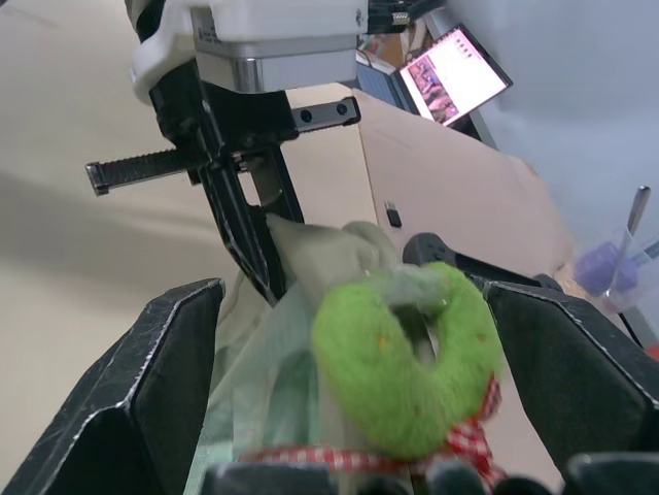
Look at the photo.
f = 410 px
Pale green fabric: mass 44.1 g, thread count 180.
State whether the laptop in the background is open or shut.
Open.
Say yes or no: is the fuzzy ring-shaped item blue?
No, it's green.
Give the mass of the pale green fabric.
44.1 g
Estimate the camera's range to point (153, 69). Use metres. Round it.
0.15 meters
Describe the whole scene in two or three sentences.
A fuzzy green ring-shaped item with a red and white checkered ribbon is close to the camera, between the dark jaws of a gripper. Behind it, a black and white robotic arm or gripper reaches down to some pale green fabric on a light-coloured table. A laptop with a lit screen and a clear cup holding a few items are further back.
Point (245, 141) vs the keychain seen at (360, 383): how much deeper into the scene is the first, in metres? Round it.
0.07 meters
